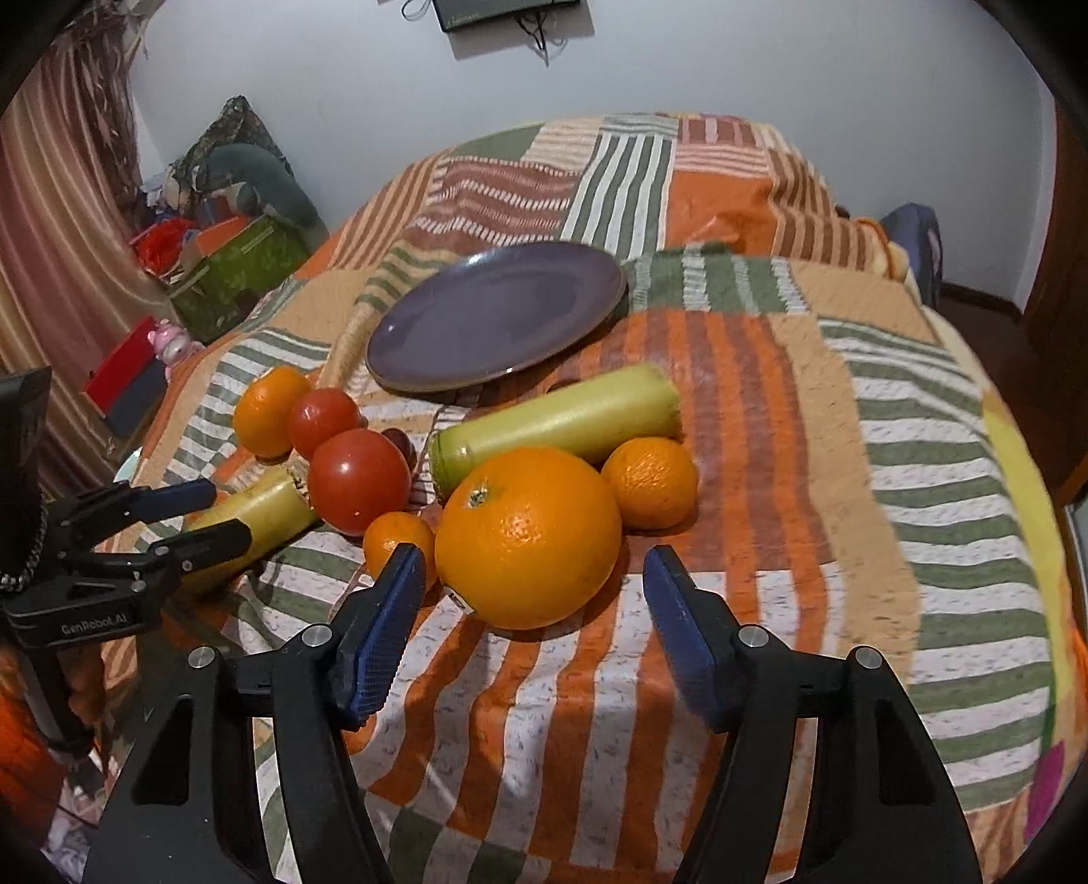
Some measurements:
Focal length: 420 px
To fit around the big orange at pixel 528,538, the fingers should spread 0.06 m.
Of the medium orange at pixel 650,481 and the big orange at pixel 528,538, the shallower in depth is the big orange.
